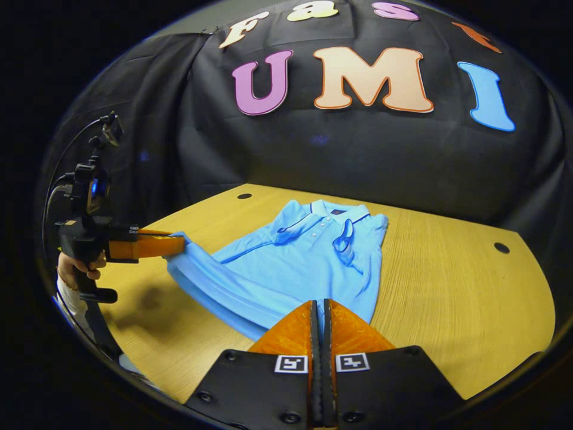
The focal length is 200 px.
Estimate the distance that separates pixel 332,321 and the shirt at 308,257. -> 25.3 cm
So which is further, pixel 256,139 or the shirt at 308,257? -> pixel 256,139
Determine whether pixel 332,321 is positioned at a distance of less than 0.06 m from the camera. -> no
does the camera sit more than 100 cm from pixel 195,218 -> no
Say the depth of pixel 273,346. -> 7.8 cm
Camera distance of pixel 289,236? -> 41.0 cm
